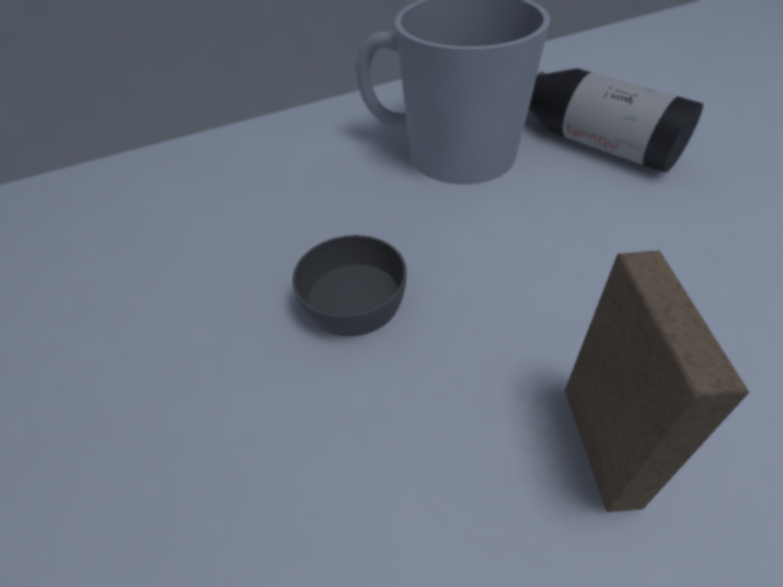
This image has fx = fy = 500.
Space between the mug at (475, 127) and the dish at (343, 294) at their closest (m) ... 0.09 m
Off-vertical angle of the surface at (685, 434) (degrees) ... 0 deg
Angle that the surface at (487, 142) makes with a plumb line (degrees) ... 5 deg
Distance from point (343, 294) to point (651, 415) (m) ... 0.17 m
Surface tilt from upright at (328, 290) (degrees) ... 90 deg
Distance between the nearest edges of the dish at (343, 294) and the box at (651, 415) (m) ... 0.09 m
